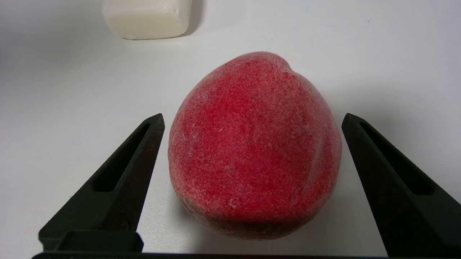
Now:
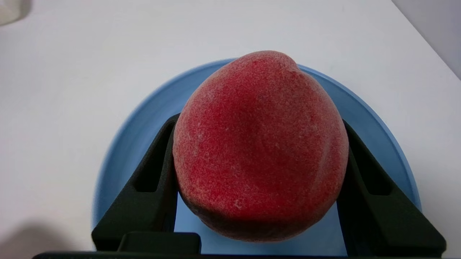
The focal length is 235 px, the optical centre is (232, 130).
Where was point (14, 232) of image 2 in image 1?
out of view
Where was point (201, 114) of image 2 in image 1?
on the gripper
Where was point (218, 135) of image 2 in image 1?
moved
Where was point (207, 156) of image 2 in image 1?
moved
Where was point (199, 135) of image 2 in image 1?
moved
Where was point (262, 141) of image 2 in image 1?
moved
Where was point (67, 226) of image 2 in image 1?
out of view
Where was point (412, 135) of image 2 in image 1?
out of view
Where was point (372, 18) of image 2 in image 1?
out of view
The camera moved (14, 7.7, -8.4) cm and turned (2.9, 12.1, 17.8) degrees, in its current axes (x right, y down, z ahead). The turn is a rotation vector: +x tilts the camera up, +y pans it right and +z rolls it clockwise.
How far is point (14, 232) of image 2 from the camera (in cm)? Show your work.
Match in image 1: out of view, so can't triangulate
Depth ≈ 16.7 cm
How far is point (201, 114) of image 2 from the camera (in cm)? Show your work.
Match in image 1: it moves with the camera, so can't triangulate
Depth ≈ 7.7 cm
